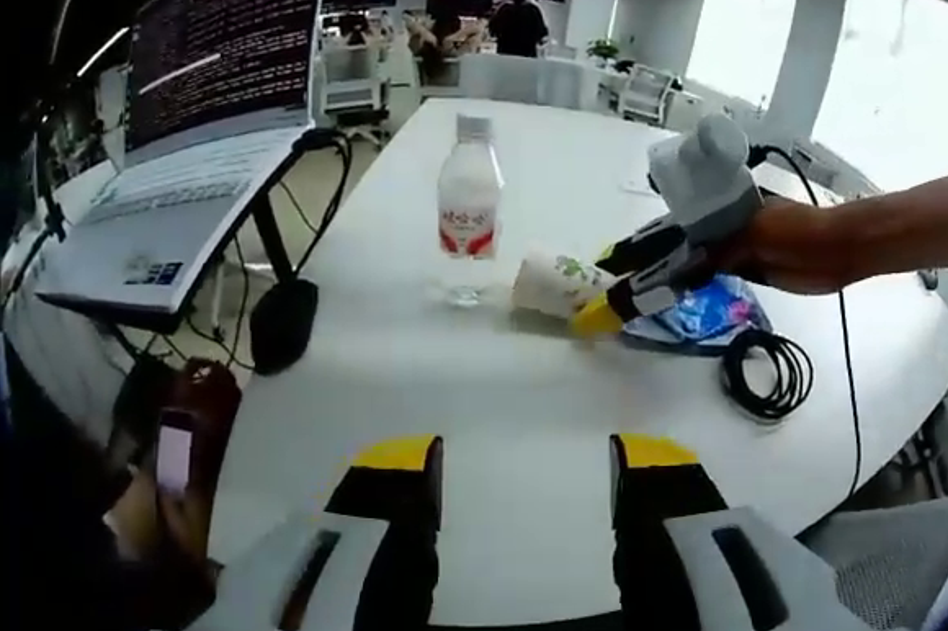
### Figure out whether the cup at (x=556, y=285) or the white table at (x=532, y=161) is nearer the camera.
cup

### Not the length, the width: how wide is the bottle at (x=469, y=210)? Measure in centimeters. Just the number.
4.5

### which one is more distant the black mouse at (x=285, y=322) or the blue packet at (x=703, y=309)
blue packet

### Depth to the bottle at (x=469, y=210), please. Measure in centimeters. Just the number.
25.1

